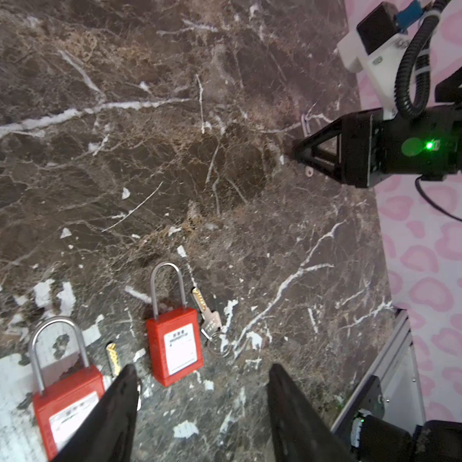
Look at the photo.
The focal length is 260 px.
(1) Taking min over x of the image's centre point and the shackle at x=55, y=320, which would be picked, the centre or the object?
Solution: the object
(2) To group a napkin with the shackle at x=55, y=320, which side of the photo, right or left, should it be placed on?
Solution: left
